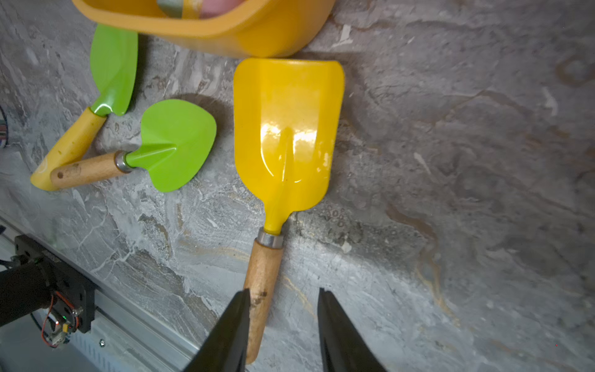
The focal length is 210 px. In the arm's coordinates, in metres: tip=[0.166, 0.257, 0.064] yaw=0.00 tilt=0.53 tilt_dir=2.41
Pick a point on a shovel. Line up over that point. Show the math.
Shovel: pixel (288, 95)
Where the gripper would land: (319, 250)
Offset right in the image ≈ -0.015 m
Offset up in the image ≈ 0.096 m
Image right, in the arm's axes = (cos(yaw), sin(yaw)) = (cos(0.00), sin(0.00)) = (1.000, 0.000)
Image up, in the arm's axes = (-sin(yaw), cos(yaw)) = (0.000, 1.000)
Move = offset right × image right + offset up × image up = -0.015 × (1.000, 0.000) + 0.096 × (0.000, 1.000) = (-0.015, 0.096) m
Goal = tip + move = (0.166, 0.257) + (-0.015, 0.096) = (0.151, 0.353) m
Distance to move = √((-0.015)² + 0.096²) = 0.097 m
Already lined up (within 0.02 m)? 0.097 ≥ 0.02, so no
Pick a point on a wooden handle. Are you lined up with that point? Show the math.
Wooden handle: pixel (94, 169)
Where the gripper would land: (319, 250)
Offset right in the image ≈ -0.212 m
Offset up in the image ≈ 0.049 m
Image right, in the arm's axes = (cos(yaw), sin(yaw)) = (cos(0.00), sin(0.00)) = (1.000, 0.000)
Image up, in the arm's axes = (-sin(yaw), cos(yaw)) = (0.000, 1.000)
Move = offset right × image right + offset up × image up = -0.212 × (1.000, 0.000) + 0.049 × (0.000, 1.000) = (-0.212, 0.049) m
Goal = tip + move = (0.166, 0.257) + (-0.212, 0.049) = (-0.046, 0.306) m
Distance to move = √((-0.212)² + 0.049²) = 0.218 m
Lined up (within 0.02 m)? 0.218 ≥ 0.02, so no
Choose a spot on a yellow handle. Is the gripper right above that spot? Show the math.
Yellow handle: pixel (69, 150)
Where the gripper would land: (319, 250)
Offset right in the image ≈ -0.256 m
Offset up in the image ≈ 0.066 m
Image right, in the arm's axes = (cos(yaw), sin(yaw)) = (cos(0.00), sin(0.00)) = (1.000, 0.000)
Image up, in the arm's axes = (-sin(yaw), cos(yaw)) = (0.000, 1.000)
Move = offset right × image right + offset up × image up = -0.256 × (1.000, 0.000) + 0.066 × (0.000, 1.000) = (-0.256, 0.066) m
Goal = tip + move = (0.166, 0.257) + (-0.256, 0.066) = (-0.090, 0.323) m
Distance to move = √((-0.256)² + 0.066²) = 0.264 m
Lined up (within 0.02 m)? 0.264 ≥ 0.02, so no
